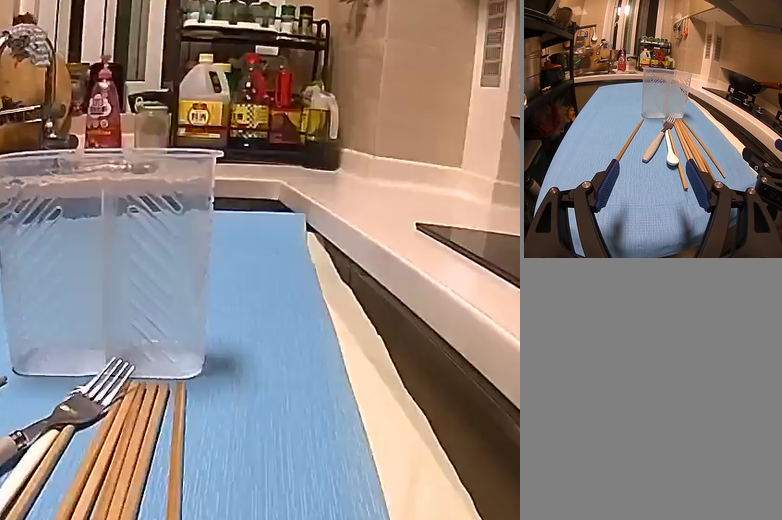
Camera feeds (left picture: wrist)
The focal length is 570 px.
Prompt: In this picture, how far from the camera is the blue cloth at column 279, row 512?
A. 17.0 centimetres B. 25.2 centimetres
Response: B.

Prompt: In this picture, how far from the camera is the spot at column 222, row 189?
A. 74.4 centimetres B. 106.1 centimetres
Response: B.

Prompt: In this picture, how far from the camera is the spot at column 35, row 465?
A. 56.5 centimetres B. 12.6 centimetres C. 26.7 centimetres
Response: C.

